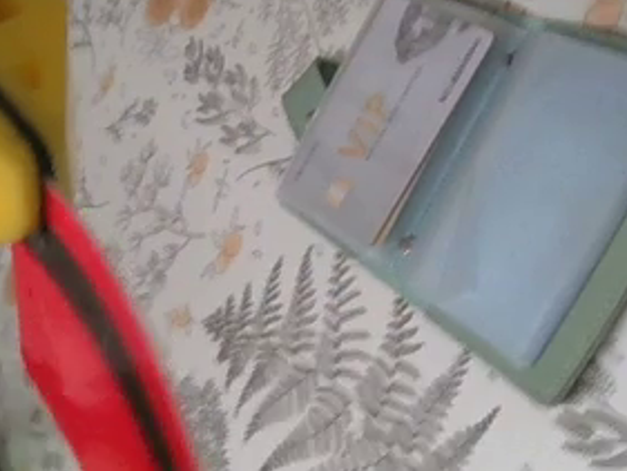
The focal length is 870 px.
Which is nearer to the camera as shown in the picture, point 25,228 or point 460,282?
point 25,228

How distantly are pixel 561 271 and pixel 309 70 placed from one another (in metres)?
0.15

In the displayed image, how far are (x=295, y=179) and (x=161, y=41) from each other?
0.20 m

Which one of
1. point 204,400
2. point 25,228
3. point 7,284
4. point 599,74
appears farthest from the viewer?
point 7,284

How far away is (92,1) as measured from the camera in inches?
23.13

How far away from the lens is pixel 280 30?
414 mm

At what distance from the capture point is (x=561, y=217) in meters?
0.27

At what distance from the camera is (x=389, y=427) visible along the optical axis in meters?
0.30

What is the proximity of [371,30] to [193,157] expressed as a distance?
0.14m

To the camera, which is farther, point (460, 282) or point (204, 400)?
point (204, 400)

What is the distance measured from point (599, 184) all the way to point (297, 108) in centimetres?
15.7

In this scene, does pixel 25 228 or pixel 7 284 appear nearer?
pixel 25 228

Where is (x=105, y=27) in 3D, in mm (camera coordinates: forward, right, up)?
(560, -137, 137)

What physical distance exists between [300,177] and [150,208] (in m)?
0.14

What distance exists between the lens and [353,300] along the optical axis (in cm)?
33.0

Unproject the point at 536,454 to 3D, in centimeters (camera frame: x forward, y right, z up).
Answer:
(26.1, 6.3, -6.3)

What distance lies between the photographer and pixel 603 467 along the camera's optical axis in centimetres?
24.6

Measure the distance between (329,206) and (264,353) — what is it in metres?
0.07

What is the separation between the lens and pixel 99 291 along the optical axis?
0.11 meters

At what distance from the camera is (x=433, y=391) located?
29.3cm

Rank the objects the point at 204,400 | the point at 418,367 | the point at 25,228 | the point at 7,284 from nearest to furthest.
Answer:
1. the point at 25,228
2. the point at 418,367
3. the point at 204,400
4. the point at 7,284

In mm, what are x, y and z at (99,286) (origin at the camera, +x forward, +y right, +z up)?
(112, -28, -7)

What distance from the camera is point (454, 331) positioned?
0.29 metres
